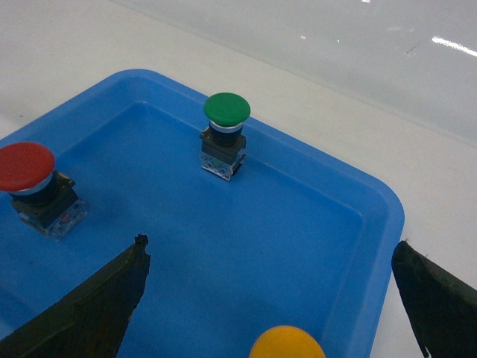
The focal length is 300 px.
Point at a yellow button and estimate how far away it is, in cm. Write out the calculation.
Position in the image: (287, 343)
Edges: (256, 341), (317, 341)
Size in pixels = 317 - 256 = 61 px
Physical size ≈ 3.0 cm
Distance = focal length · physical size / size in pixels = 300 · 3.0 / 61 = 14.8 cm
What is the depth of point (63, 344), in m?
0.064
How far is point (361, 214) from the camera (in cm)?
28.3
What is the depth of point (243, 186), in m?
0.289
